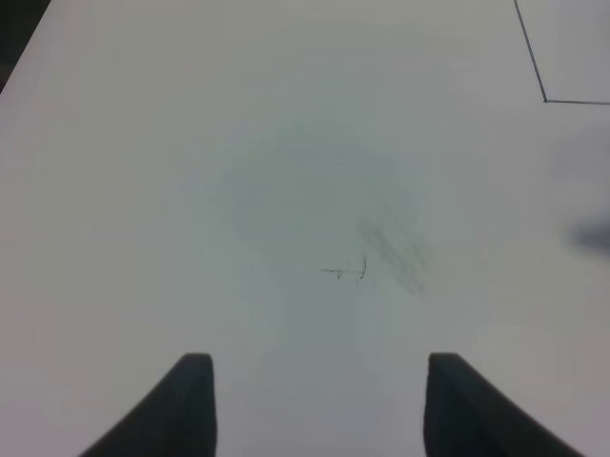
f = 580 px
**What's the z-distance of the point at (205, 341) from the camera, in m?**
0.381 m

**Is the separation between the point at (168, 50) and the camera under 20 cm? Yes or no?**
no

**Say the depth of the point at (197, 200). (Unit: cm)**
44.6 cm

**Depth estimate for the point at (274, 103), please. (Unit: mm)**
505 mm

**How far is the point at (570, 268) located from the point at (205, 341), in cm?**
25.7 cm

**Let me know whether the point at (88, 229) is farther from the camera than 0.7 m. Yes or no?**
no

